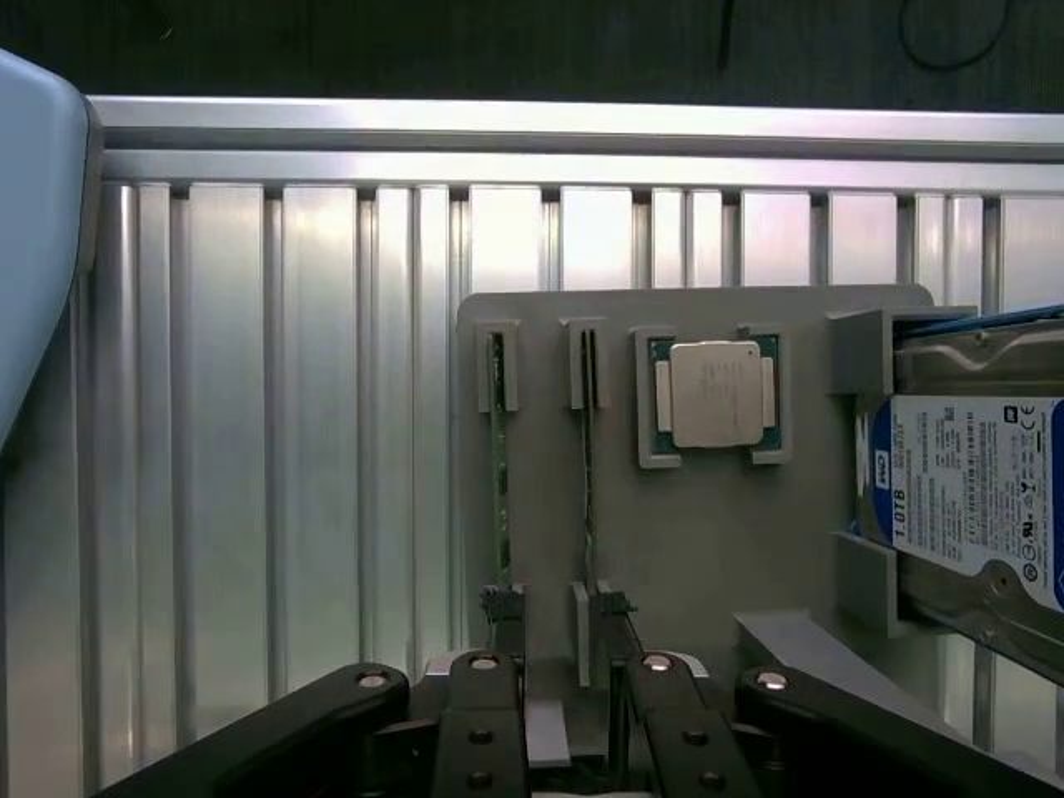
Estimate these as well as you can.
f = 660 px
- 26 millimeters of clearance, enough for the square silver processor chip? Yes or no?
- No.
